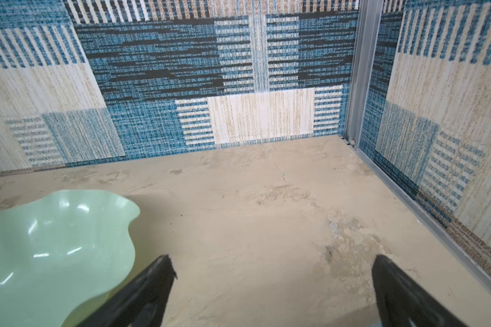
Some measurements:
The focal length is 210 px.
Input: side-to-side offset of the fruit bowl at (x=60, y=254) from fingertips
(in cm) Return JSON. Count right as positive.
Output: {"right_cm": -25.7}
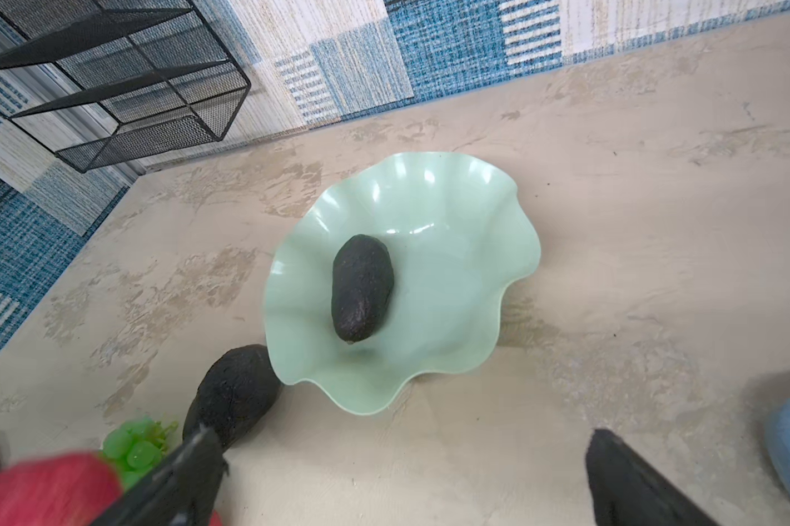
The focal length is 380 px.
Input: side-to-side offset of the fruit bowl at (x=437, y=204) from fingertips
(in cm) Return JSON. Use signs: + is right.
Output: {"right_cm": 3.6}
